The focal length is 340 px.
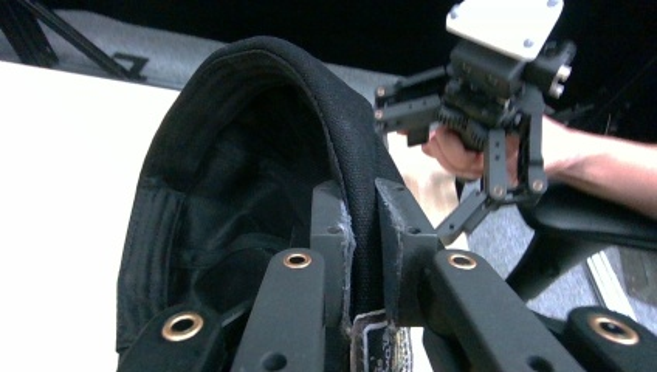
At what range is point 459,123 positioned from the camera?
0.24 meters

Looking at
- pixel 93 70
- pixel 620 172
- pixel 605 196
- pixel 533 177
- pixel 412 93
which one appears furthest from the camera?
pixel 93 70

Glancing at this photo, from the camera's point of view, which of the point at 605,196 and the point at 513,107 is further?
the point at 605,196

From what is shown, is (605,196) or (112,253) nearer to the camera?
(112,253)

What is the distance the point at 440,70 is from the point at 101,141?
31.6 cm

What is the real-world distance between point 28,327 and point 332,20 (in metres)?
1.28

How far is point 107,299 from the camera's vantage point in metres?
0.24

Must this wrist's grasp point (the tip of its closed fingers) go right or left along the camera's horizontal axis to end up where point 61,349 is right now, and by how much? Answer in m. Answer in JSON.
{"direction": "left", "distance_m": 0.182}

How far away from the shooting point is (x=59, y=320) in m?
0.22

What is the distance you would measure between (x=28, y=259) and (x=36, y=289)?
26 millimetres

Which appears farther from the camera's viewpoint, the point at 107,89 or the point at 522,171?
the point at 107,89

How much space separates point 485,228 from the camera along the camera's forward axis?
1.23 m

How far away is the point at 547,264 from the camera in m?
0.47

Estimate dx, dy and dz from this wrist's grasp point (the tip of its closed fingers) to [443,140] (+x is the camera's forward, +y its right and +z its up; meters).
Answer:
(0.155, 0.083, 0.043)

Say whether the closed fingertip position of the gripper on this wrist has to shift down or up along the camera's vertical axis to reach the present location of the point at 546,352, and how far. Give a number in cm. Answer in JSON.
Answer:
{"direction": "down", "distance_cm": 1.7}

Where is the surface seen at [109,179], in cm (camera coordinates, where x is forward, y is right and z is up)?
(29.7, -19.4, 0.6)

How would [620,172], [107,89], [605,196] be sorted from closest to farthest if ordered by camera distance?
1. [620,172]
2. [605,196]
3. [107,89]

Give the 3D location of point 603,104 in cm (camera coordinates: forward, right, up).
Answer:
(117.7, 98.0, 28.6)

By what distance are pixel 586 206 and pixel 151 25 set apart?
5.574 feet

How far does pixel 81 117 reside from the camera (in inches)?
13.41

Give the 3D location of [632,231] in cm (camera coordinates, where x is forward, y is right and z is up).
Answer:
(34.0, 31.3, -4.7)

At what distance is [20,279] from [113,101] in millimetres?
203

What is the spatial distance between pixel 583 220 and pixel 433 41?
1065mm

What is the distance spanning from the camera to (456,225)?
7.55 inches

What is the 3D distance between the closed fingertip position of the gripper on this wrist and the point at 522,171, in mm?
145

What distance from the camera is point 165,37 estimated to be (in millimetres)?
1677

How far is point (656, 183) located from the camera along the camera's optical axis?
0.32m
